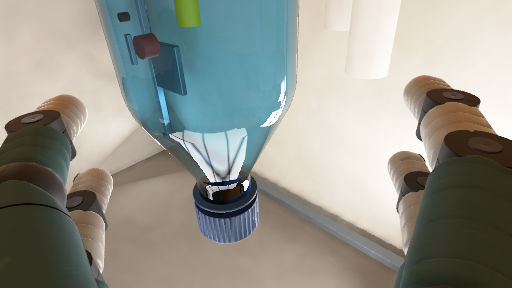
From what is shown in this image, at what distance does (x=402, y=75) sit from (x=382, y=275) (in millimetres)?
1066

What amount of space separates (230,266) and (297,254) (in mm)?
391

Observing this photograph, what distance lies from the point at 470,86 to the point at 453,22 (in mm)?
228

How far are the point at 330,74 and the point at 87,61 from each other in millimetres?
1679

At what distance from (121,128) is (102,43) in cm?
66.0

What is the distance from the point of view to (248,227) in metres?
0.149

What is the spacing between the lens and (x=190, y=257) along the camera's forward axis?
1768 millimetres

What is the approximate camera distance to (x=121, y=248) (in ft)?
6.059

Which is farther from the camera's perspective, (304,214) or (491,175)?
(304,214)

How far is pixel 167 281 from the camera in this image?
5.382 feet

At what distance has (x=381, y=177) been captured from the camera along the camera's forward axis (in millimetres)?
1456

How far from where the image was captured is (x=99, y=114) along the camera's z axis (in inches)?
89.45

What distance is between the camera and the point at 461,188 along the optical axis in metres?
0.061

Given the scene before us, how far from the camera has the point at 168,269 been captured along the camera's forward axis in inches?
67.12

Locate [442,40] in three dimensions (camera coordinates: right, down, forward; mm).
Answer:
(652, -362, 1057)

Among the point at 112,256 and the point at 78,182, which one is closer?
the point at 78,182

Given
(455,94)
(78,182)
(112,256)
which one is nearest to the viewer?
(455,94)

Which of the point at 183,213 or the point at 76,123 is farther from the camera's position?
the point at 183,213

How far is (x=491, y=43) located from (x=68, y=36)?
224.1 cm

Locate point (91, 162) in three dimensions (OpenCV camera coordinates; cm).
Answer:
(-127.9, 14.4, 234.8)

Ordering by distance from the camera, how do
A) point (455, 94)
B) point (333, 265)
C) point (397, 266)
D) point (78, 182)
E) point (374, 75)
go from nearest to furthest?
point (455, 94) < point (78, 182) < point (374, 75) < point (397, 266) < point (333, 265)

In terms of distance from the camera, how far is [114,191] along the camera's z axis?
91.36 inches

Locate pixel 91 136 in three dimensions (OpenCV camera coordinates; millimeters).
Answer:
(-1243, -57, 2282)
